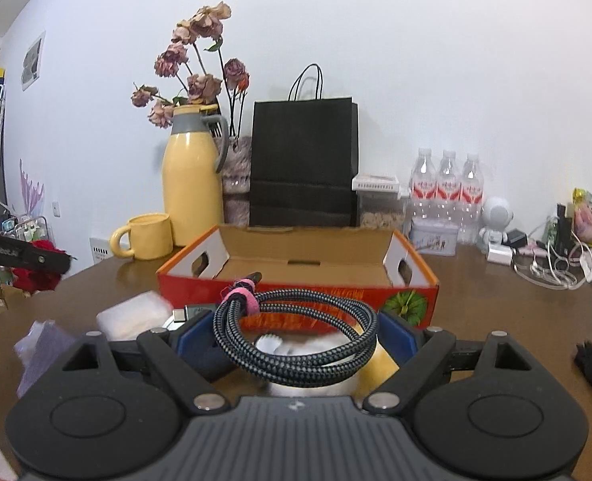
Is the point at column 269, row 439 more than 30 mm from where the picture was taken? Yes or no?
Yes
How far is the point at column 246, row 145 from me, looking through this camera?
707 mm
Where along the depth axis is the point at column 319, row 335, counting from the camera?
325 mm
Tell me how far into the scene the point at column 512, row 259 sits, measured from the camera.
522 mm
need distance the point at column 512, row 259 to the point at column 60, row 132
1890 mm
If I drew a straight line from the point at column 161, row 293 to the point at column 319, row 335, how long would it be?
194 mm
